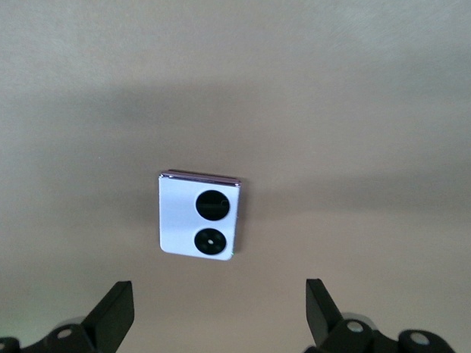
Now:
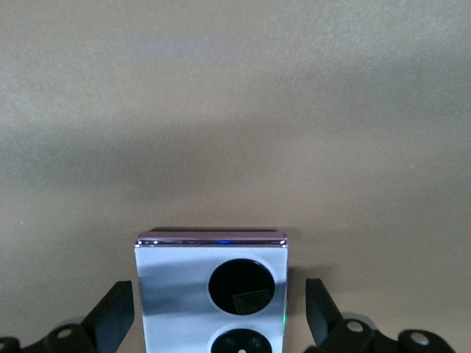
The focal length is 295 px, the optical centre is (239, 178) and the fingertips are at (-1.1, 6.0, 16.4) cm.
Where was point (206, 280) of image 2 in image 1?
[194, 200]
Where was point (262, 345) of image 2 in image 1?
[221, 238]
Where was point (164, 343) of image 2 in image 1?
[169, 230]
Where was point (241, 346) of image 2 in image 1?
[210, 238]
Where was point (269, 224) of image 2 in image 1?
[233, 175]
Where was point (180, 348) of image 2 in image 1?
[178, 234]
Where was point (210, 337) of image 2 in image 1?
[194, 231]
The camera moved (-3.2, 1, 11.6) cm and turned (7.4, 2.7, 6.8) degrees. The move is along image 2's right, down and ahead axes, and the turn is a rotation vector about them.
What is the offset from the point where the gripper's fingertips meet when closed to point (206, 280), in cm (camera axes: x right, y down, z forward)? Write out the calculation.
Match in image 1: (194, 200)
Lens distortion: small
Without the rotation = (194, 200) rotated by (-7.4, -2.7, -6.8) degrees = (184, 245)
Disparity in y = 245 − 280 = -35 px
Pixels from centre = 245 − 178 = 67 px
Depth = (focal length × move down − pixels from centre × move ahead) ÷ disparity = (295 × 1 − 67 × 11.6) ÷ (-35) = (295 − 777.2) ÷ (-35) = -482.2 ÷ (-35) = 13.8 cm
Right of the camera = (x − centre x) × depth ÷ focal length = (206 − 239) × 13.8 ÷ 295 = -1.5 cm
Down from the camera = (y − centre y) × depth ÷ focal length = (280 − 178) × 13.8 ÷ 295 = 4.8 cm
From the fingertips = (right, down, depth) − fingertips = (-1.5, 4.8, 13.8) − (-1.1, 6.0, 16.4) = (-0.4, -1.2, -2.6) cm
Would the fingertips close on that exact spot? maybe
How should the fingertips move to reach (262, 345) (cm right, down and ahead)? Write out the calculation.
Match in image 1: (221, 238)
Lens distortion: small
Without the rotation = (221, 238) rotated by (-7.4, -2.7, -6.8) degrees = (216, 282)
Disparity in y = 282 − 345 = -63 px
Pixels from centre = 282 − 178 = 104 px
Depth = (focal length × move down − pixels from centre × move ahead) ÷ disparity = (295 × 1 − 104 × 11.6) ÷ (-63) = (295 − 1206.4) ÷ (-63) = -911.4 ÷ (-63) = 14.5 cm
Right of the camera = (x − centre x) × depth ÷ focal length = (262 − 239) × 14.5 ÷ 295 = 1.1 cm
Down from the camera = (y − centre y) × depth ÷ focal length = (345 − 178) × 14.5 ÷ 295 = 8.2 cm
From the fingertips = (right, down, depth) − fingertips = (1.1, 8.2, 14.5) − (-1.1, 6.0, 16.4) = (2.2, 2.2, -1.9) cm
Would the fingertips close on that exact spot? no
